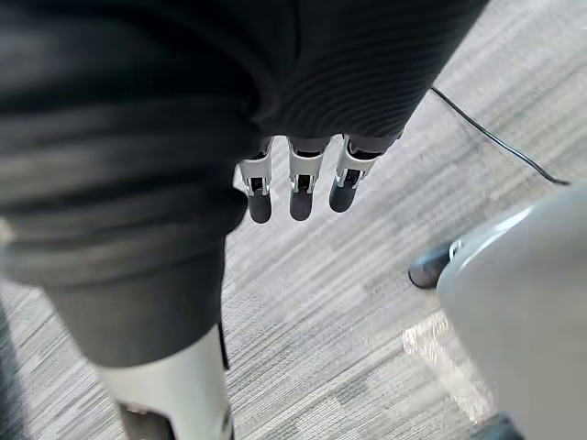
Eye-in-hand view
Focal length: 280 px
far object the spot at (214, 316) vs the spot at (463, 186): the spot at (463, 186)
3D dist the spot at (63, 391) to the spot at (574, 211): 122.5 cm
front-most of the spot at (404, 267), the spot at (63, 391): the spot at (404, 267)
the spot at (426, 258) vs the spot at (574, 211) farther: the spot at (426, 258)
